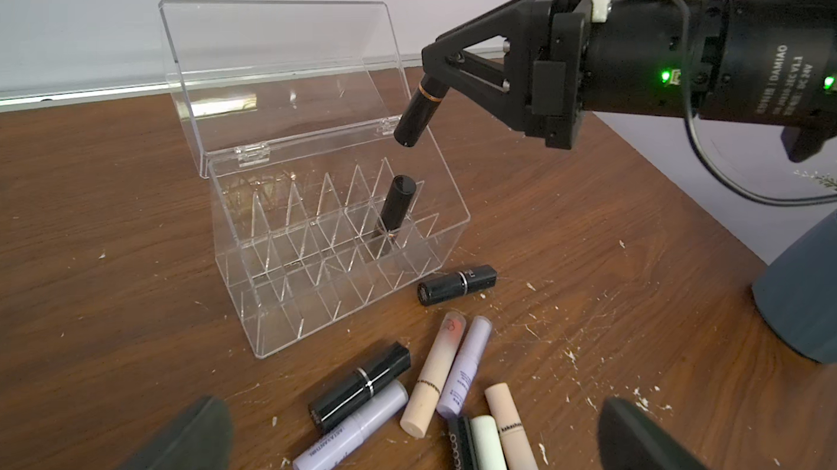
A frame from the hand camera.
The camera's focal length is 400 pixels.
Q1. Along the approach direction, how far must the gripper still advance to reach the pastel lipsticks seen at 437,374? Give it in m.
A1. 0.139 m

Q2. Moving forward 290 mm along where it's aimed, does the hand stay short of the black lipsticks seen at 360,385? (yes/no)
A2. no

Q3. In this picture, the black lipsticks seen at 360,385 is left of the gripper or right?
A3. left

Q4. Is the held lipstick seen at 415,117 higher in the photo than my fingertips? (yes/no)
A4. yes

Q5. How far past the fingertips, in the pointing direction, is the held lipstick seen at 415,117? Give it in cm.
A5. 20.9 cm

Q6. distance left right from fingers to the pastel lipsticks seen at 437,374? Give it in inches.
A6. 0.8 in to the right

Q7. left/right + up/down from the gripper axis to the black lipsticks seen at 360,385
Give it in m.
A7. 0.033 m to the left / 0.151 m down

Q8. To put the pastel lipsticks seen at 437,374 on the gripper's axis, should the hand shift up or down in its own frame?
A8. down

